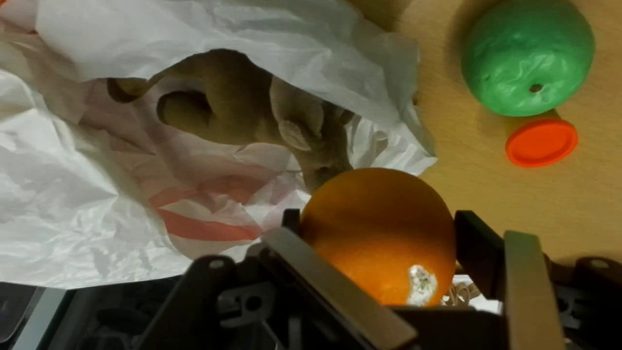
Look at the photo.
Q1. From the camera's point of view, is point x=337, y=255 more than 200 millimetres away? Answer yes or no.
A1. no

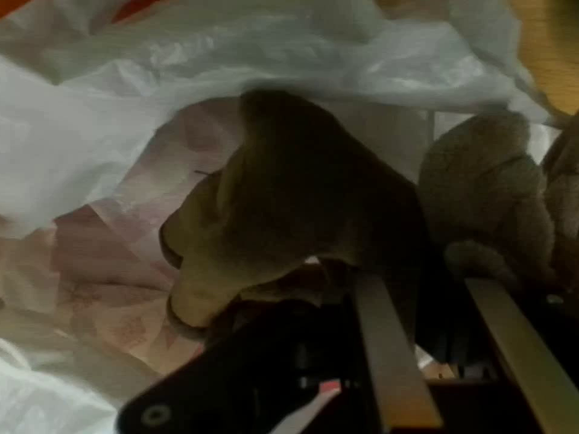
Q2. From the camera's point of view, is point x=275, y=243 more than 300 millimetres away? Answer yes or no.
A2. no

